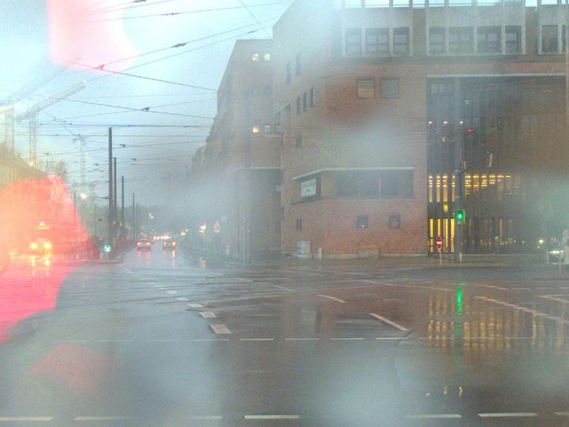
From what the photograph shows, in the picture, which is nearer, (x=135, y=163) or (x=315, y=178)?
(x=135, y=163)

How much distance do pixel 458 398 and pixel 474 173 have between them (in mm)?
57344

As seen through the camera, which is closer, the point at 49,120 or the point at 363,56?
the point at 49,120

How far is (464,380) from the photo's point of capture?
934 cm

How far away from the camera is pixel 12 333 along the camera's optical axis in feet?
45.2

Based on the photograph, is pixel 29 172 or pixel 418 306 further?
pixel 418 306

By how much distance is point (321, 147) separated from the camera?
2660 inches

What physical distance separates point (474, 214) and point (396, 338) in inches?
2054

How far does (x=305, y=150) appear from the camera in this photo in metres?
72.5

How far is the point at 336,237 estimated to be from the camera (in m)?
66.2

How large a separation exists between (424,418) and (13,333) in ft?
26.2

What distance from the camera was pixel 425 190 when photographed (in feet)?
215

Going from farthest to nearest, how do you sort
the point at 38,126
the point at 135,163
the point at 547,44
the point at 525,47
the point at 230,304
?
the point at 230,304, the point at 547,44, the point at 525,47, the point at 135,163, the point at 38,126

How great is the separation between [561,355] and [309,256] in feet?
103

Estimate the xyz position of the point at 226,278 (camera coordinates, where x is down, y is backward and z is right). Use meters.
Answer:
(5.54, -79.00, -5.17)

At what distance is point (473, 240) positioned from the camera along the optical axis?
210ft

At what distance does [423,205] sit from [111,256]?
23348 millimetres

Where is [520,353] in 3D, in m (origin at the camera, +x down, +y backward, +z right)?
(6.37, -41.21, 11.23)

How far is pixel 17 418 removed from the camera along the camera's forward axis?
7.44 metres

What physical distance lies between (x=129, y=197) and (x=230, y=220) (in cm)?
2236

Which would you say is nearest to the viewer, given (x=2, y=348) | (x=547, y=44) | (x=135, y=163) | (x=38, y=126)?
(x=38, y=126)

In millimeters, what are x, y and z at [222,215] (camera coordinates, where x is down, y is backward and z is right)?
(162, -78885, -5517)

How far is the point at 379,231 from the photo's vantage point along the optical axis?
65.9 m
